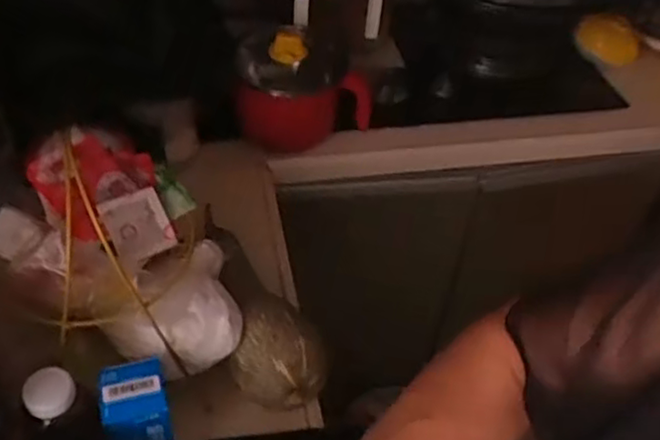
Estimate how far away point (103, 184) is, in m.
0.641
